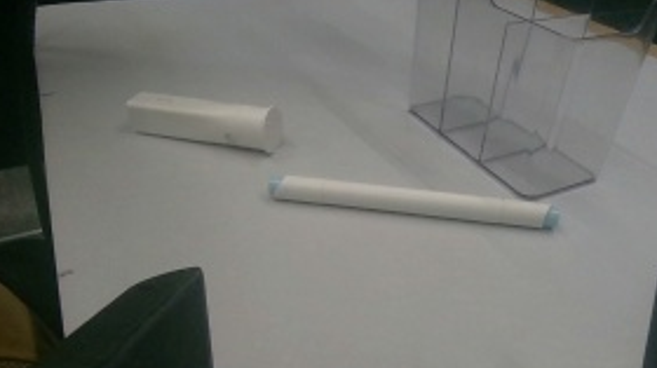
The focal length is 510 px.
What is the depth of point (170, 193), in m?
0.260
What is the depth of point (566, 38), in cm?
22.6
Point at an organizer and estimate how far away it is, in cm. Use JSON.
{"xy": [533, 83], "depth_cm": 24.4}
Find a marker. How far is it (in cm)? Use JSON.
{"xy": [414, 200], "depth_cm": 25.4}
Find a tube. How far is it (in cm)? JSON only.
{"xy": [205, 120], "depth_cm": 28.8}
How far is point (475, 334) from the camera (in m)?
0.202
